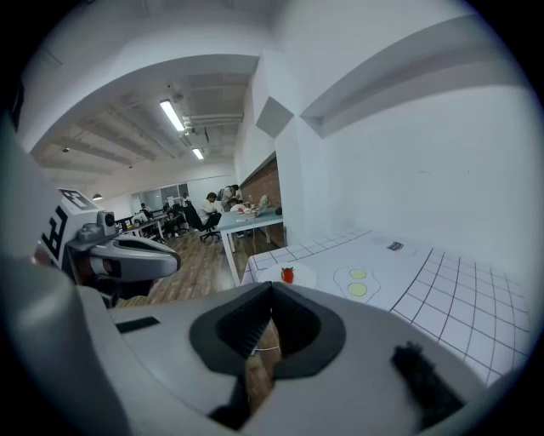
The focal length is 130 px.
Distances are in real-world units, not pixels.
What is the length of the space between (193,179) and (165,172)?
1.222 meters

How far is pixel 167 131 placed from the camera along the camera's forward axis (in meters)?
2.714

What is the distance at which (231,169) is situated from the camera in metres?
4.783

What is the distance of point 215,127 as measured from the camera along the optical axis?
10.172 feet

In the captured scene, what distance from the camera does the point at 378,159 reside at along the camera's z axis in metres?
0.470

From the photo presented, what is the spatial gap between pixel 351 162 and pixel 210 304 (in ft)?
2.673

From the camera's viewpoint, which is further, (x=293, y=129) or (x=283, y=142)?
(x=283, y=142)

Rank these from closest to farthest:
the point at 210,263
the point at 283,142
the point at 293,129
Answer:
the point at 293,129 → the point at 283,142 → the point at 210,263

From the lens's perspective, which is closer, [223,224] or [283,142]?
[283,142]

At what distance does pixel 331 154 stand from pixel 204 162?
5.169 m

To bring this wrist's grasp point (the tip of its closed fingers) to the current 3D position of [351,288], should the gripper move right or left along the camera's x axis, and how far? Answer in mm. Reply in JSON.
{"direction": "right", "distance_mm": 199}

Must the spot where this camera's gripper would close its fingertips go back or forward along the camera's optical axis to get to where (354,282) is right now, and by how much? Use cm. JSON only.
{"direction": "forward", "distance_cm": 17.5}

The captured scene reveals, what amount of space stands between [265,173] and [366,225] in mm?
1843

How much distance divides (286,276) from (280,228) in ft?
5.344

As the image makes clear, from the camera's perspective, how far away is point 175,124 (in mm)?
2127

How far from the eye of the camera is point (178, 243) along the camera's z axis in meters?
3.084

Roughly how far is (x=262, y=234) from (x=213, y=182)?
10.452 feet

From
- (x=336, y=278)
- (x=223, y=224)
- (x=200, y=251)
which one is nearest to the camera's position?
(x=336, y=278)

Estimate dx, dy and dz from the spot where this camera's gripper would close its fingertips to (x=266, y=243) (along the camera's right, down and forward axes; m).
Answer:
(-0.135, 0.465, 2.474)

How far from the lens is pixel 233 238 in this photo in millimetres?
3137

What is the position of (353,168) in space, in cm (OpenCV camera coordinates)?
(44.1, -27.4, 61.9)

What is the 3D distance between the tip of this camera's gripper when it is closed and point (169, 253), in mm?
122

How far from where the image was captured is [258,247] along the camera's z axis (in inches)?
95.62

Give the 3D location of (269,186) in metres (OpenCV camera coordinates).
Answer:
(-0.074, -0.531, 2.115)

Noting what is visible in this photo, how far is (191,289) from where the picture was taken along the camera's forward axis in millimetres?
1301

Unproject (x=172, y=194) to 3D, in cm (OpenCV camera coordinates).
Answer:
(-396.7, -90.6, 422.8)

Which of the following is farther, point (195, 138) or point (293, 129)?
point (195, 138)
